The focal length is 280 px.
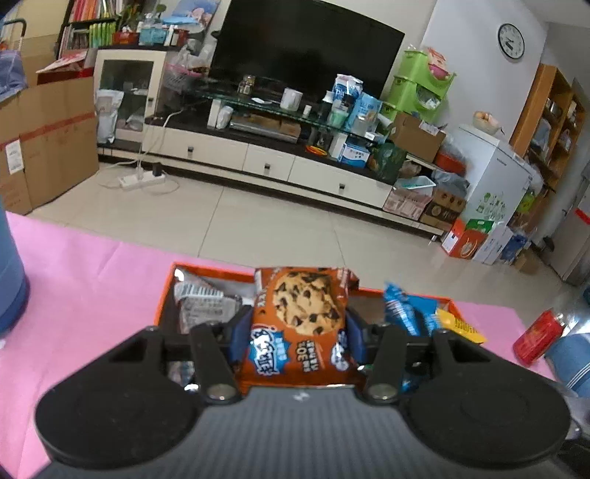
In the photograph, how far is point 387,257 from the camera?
1358 mm

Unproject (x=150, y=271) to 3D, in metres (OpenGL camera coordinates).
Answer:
(-0.192, -0.033, -0.305)

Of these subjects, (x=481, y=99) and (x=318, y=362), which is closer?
(x=318, y=362)

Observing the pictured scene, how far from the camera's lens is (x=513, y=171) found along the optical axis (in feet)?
4.69

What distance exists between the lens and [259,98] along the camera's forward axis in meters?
1.31

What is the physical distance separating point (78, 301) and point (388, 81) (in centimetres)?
203.2

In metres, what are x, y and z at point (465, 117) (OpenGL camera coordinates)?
(1.302, 1.025, -1.757)

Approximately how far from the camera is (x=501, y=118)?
175.3 centimetres

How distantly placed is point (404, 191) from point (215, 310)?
1484 millimetres

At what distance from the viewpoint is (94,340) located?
8.04 inches

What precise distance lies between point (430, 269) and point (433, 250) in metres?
0.27

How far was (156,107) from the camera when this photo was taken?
1183 millimetres

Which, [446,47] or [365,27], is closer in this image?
[365,27]

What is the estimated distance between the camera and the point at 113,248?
30.7cm

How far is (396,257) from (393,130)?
764 mm

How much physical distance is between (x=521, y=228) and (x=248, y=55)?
8.210 ft

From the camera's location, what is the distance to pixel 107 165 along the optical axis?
1.20m

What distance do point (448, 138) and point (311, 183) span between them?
996 mm

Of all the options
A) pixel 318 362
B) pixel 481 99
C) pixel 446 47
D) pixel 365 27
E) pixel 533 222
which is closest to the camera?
pixel 318 362

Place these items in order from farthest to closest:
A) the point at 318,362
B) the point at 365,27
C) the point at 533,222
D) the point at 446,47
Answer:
1. the point at 533,222
2. the point at 446,47
3. the point at 365,27
4. the point at 318,362

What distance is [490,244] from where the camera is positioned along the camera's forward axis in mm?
1660

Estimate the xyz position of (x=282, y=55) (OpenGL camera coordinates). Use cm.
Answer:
(-11.9, 106.7, -127.6)

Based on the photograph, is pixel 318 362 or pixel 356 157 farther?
pixel 356 157
